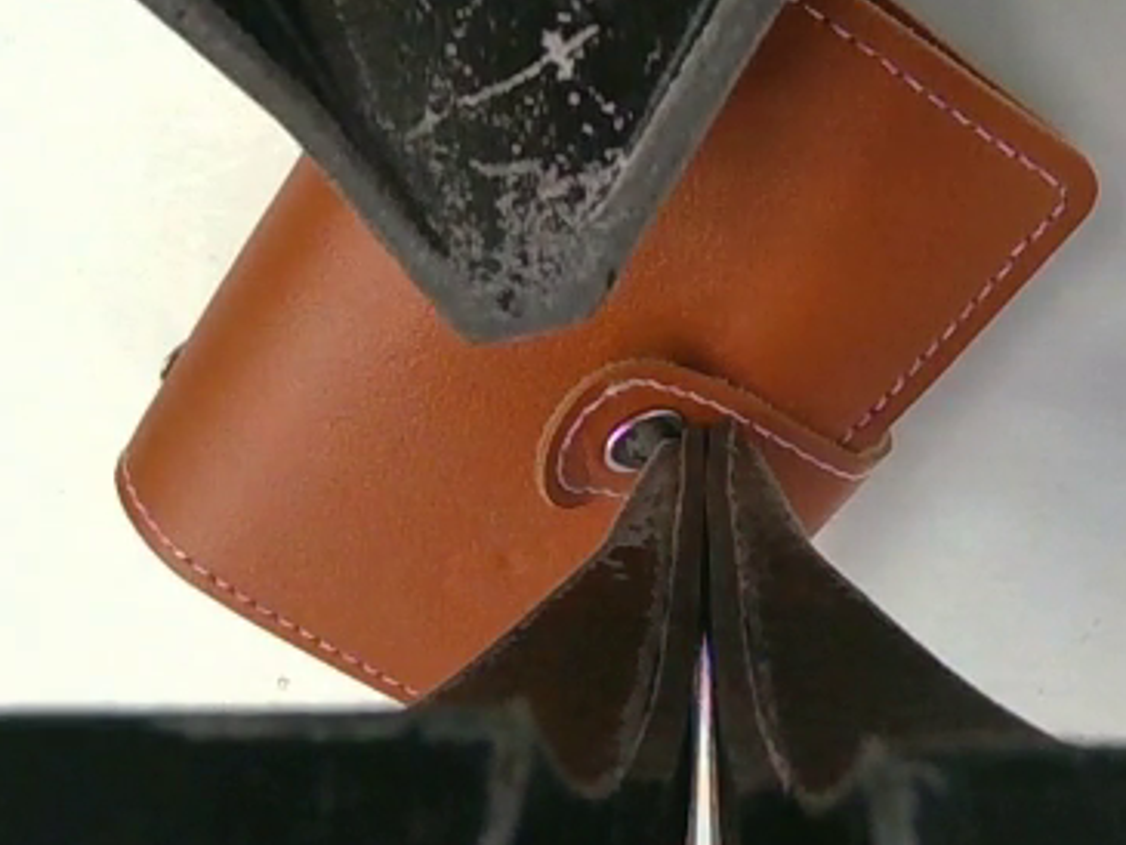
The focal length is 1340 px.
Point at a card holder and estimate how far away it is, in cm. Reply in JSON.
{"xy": [374, 482], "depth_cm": 15.2}
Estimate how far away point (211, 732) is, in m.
0.033
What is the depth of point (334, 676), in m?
0.204
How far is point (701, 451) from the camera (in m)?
0.135
